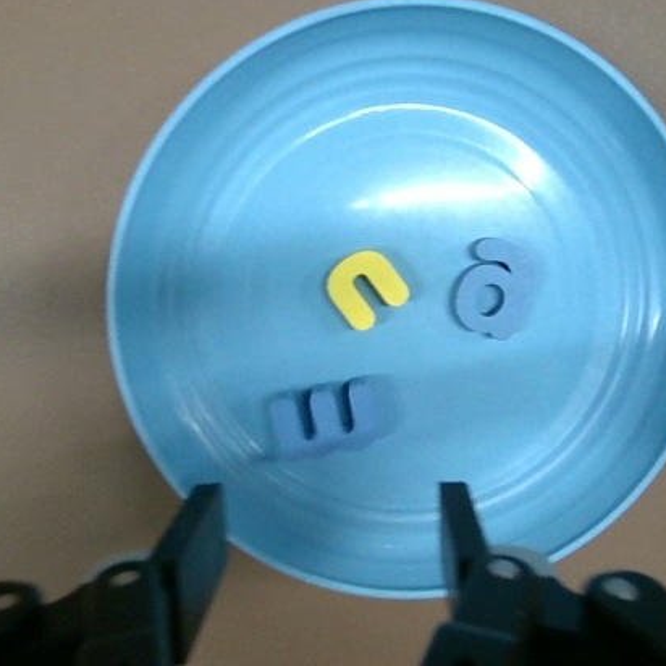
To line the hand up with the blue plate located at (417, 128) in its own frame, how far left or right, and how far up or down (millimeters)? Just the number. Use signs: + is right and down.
(27, -105)
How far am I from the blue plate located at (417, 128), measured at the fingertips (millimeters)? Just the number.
125
